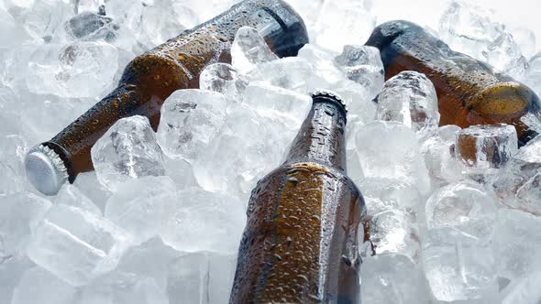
- Along whichever side is longest, how long is the bottle cap ridged edge @ <329, 95> (metres)? Digits only.
= 0.028
